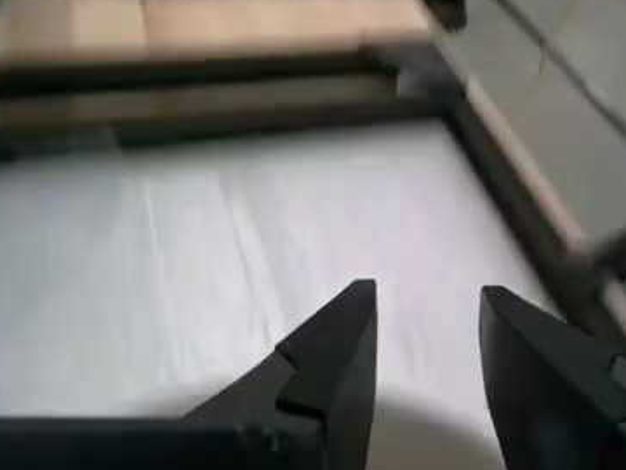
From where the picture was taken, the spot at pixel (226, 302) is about 0.250 meters away.
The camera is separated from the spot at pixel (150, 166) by 0.302 meters.
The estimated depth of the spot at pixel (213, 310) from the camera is 0.247 meters.
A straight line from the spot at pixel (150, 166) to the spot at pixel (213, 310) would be 0.097 meters long.
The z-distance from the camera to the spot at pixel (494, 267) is 0.277 meters.
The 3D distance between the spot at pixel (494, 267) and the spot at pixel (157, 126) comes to 0.197 meters.
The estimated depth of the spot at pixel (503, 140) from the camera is 0.334 meters.
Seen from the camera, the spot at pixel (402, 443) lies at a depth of 0.211 meters.
